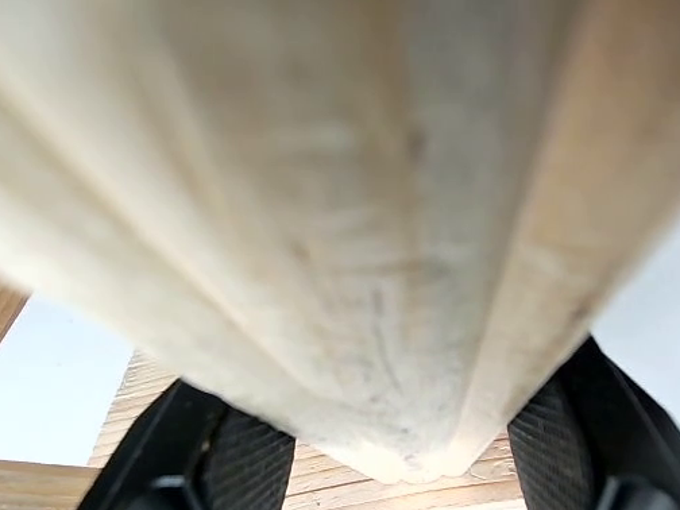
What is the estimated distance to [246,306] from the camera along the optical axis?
0.057 m

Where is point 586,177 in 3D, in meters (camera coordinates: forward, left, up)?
(0.042, -0.027, 0.009)

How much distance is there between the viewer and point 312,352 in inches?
2.40

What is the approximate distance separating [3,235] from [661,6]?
7.5 cm

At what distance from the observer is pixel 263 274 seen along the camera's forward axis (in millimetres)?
53

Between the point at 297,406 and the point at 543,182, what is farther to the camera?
the point at 297,406

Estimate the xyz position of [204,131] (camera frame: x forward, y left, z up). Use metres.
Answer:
(0.044, 0.014, 0.013)

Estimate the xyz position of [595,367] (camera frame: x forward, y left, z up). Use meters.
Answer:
(0.059, -0.039, -0.017)

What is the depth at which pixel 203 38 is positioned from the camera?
3.9cm

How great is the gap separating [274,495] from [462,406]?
3.8 centimetres

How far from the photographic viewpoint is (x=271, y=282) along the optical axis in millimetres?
54

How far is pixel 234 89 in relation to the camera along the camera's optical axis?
0.135 feet

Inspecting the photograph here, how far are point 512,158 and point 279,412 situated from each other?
5.4cm

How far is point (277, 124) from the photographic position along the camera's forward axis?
0.138ft

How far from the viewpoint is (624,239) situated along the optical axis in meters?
0.047

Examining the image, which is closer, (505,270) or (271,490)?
(505,270)

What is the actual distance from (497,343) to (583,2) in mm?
42

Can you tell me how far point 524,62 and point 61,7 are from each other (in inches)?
1.68

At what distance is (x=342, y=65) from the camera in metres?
0.039
